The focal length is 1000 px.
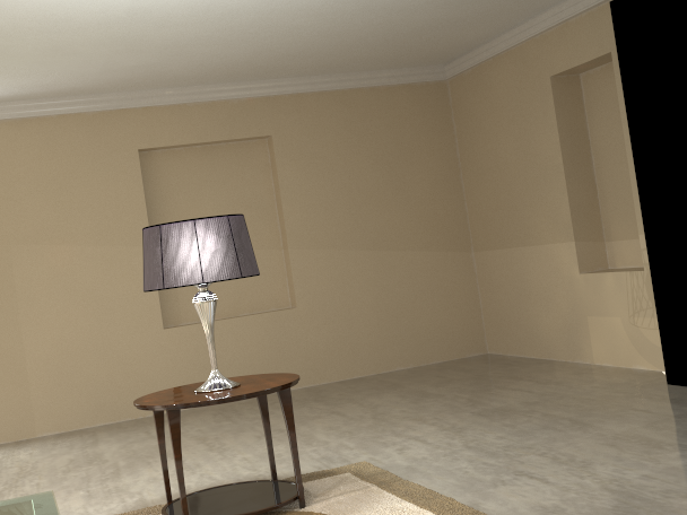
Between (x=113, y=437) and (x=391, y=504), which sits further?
(x=113, y=437)

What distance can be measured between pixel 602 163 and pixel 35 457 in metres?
4.11

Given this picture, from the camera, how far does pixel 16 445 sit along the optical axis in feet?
22.0

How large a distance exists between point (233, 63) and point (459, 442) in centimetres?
325

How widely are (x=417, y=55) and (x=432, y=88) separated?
59 cm

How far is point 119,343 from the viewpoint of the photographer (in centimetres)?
718

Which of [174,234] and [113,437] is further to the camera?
[113,437]

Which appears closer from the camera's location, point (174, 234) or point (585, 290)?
point (174, 234)

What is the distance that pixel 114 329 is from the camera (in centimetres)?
718

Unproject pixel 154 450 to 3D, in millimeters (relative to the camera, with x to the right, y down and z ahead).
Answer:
(-1098, 1117, 5784)

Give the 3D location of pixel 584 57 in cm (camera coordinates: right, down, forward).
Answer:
(152, -126, 634)

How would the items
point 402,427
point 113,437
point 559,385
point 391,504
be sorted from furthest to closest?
point 113,437, point 559,385, point 402,427, point 391,504

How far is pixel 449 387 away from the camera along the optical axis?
6.59 metres

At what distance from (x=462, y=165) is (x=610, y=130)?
5.63 feet

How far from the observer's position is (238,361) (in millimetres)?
7474

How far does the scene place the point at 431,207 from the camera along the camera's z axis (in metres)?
8.05

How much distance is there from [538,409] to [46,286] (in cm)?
360

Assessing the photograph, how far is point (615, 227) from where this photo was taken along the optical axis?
669 centimetres

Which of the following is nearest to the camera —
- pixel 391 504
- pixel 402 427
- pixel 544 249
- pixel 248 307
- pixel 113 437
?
pixel 391 504

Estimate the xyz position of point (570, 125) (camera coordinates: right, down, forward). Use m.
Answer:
(1.52, -0.89, 6.78)

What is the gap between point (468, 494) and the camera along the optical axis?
384 cm

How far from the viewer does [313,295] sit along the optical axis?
7.69 m

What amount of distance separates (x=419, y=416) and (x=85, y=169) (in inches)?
123
